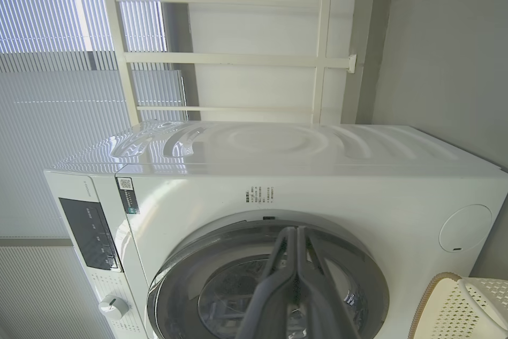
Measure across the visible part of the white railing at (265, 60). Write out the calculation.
Real size ≈ 85.1 cm
Endpoints: (117, 62), (354, 59)
Size in the image = sqrt((354 - 117)^2 + (62 - 59)^2) = 237 px
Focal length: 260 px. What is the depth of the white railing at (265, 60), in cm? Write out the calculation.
Depth = focal length * real size / size in the image = 260 * 85.1 / 237 = 93.4 cm
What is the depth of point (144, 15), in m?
0.921
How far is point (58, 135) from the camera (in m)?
1.090
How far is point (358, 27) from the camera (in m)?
0.956
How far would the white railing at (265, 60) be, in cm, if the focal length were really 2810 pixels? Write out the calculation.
Depth = focal length * real size / size in the image = 2810 * 85.1 / 237 = 1009.0 cm
